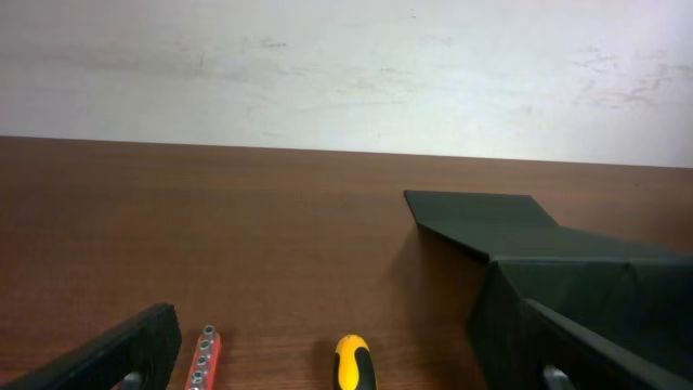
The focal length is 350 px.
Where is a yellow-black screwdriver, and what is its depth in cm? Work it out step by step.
Position in the image: (354, 372)
Edges: (335, 362), (371, 362)
Apparent size = 371 - 335 = 36 px
Real size ≈ 2.6 cm
Depth = focal length · real size / apparent size = 350 · 2.6 / 36 = 25.3 cm
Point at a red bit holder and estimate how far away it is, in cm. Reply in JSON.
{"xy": [206, 358], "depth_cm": 24.9}
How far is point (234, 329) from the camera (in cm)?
29.0
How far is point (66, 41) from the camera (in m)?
0.504
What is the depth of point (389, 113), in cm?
61.4
